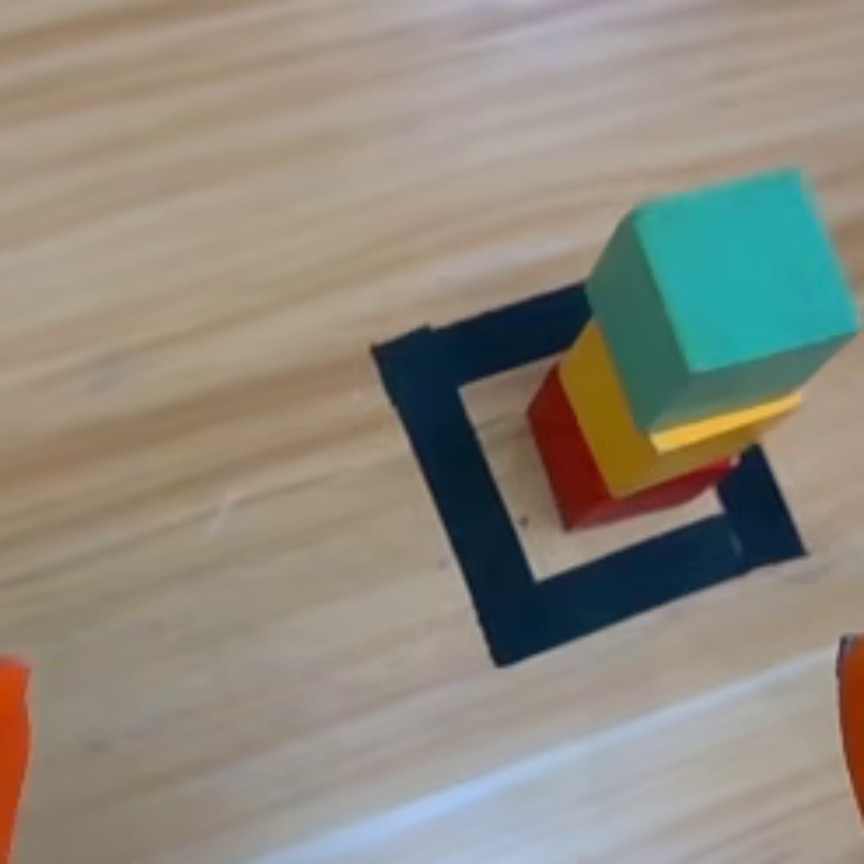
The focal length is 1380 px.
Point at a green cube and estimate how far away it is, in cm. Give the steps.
Position in the image: (722, 299)
Endpoints: (605, 343), (832, 252)
Size in the image = sqrt((832 - 605)^2 + (343 - 252)^2) = 245 px
Real size: about 5.2 cm
Distance from the camera = focal length * real size / size in the image = 1380 * 5.2 / 245 = 29.3 cm
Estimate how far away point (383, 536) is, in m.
0.397
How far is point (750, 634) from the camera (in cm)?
40.2
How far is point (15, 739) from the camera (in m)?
0.136
